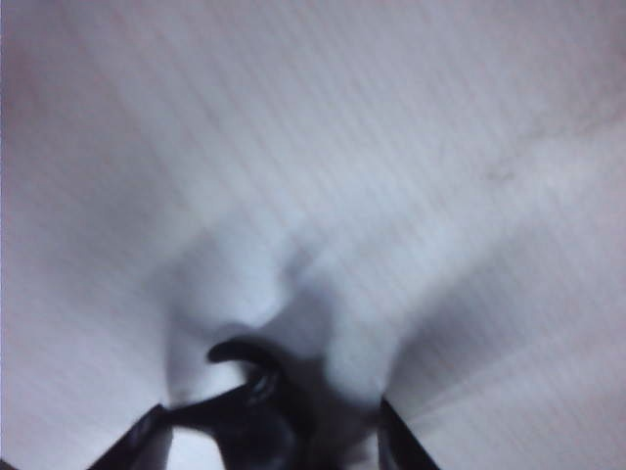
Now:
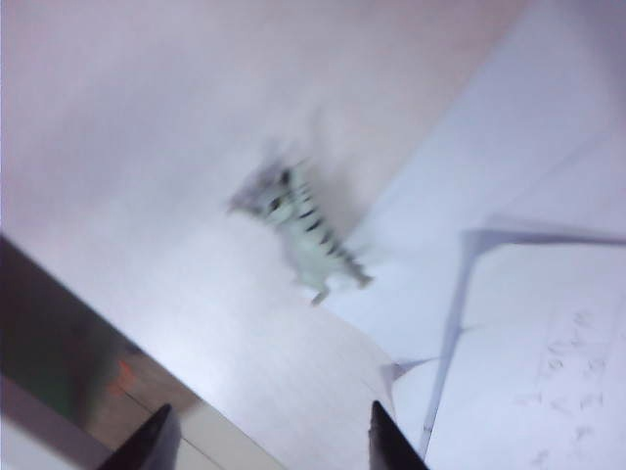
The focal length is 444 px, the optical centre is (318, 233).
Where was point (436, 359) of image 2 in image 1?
out of view
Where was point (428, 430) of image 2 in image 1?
out of view
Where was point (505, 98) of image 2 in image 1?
out of view
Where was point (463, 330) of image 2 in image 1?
out of view
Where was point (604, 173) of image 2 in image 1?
out of view
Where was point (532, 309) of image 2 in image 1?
out of view
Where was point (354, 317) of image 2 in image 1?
out of view
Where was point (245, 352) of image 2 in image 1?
out of view
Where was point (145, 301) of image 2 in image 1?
out of view
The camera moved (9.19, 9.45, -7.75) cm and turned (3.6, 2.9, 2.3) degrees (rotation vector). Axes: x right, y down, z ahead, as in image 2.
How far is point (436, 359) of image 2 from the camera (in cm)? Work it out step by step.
In image 1: out of view, so can't triangulate
Depth ≈ 21.6 cm
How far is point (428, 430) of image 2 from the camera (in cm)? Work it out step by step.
In image 1: out of view, so can't triangulate
Depth ≈ 23.0 cm
